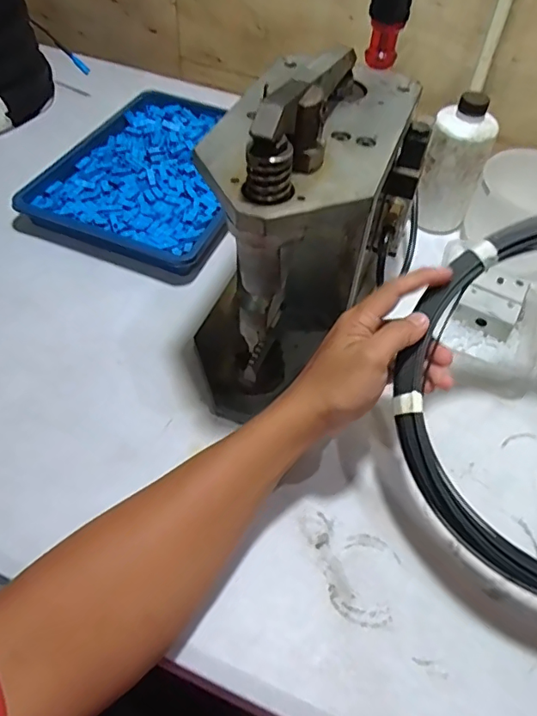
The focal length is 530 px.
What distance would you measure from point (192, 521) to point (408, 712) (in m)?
0.188

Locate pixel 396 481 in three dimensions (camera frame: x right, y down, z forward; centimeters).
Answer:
(11.1, 10.7, 46.3)

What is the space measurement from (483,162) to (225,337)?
1.179 feet

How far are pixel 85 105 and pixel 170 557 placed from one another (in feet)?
2.514

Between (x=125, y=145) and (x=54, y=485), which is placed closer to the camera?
(x=54, y=485)

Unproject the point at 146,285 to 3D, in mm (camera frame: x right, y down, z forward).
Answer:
(-136, -81, 585)

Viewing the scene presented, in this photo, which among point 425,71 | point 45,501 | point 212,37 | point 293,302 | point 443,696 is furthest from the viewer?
point 212,37

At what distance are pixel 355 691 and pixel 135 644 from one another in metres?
0.151

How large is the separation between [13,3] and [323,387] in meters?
0.675

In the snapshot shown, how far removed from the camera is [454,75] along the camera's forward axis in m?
0.797

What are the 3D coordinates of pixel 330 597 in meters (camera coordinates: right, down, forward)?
(0.046, 0.176, 0.400)

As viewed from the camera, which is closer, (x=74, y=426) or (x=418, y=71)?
(x=74, y=426)

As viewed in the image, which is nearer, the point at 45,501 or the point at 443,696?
the point at 443,696

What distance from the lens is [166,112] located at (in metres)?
0.744

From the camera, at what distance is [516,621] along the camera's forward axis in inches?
15.71

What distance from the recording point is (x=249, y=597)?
39.8 centimetres

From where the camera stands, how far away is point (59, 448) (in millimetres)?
472

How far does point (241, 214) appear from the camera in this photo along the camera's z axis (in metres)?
0.328

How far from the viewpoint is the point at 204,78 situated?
99.3cm

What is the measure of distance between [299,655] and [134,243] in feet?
1.467

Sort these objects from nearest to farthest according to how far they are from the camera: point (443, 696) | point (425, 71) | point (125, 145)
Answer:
1. point (443, 696)
2. point (125, 145)
3. point (425, 71)

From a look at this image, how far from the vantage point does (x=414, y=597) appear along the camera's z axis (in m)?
0.405

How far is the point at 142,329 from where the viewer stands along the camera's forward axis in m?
0.545
